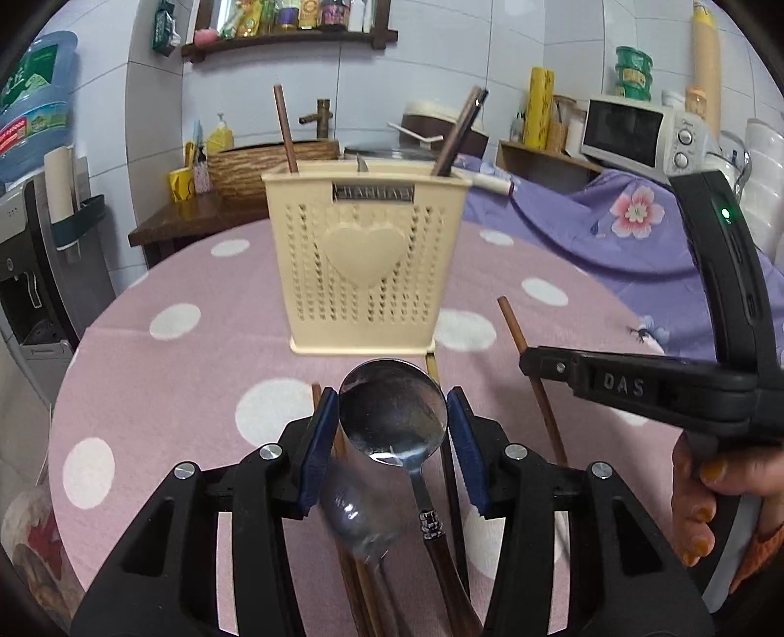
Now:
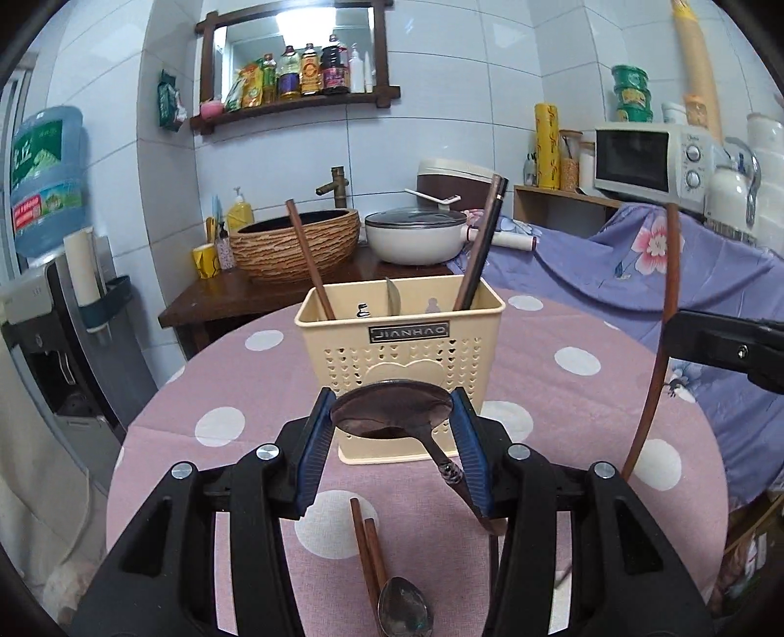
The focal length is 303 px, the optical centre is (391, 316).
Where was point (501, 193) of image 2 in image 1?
[479, 102]
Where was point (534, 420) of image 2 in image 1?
[497, 332]
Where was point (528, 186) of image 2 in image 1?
[513, 142]
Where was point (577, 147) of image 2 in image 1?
[568, 113]
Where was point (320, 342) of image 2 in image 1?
[282, 197]
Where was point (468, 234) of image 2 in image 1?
hidden
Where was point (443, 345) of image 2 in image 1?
[407, 211]
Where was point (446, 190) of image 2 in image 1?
[430, 130]
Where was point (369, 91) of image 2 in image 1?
[366, 31]
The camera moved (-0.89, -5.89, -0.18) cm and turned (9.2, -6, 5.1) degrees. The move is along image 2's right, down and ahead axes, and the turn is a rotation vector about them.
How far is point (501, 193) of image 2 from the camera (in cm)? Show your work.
Match in image 1: (479, 102)
Lens distortion: too large to triangulate
Depth by eye ≈ 23.7 cm
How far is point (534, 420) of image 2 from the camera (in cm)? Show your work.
Match in image 1: (497, 332)
Lens distortion: too large to triangulate
Depth by eye ≈ 28.7 cm
